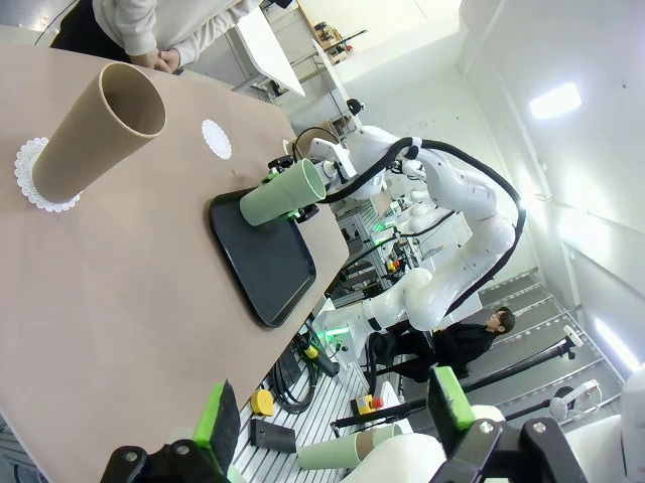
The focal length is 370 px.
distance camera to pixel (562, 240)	3790 millimetres.
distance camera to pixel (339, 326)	1161 millimetres.
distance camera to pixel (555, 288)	4421 millimetres.
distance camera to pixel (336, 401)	1058 millimetres.
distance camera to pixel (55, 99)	358 millimetres.
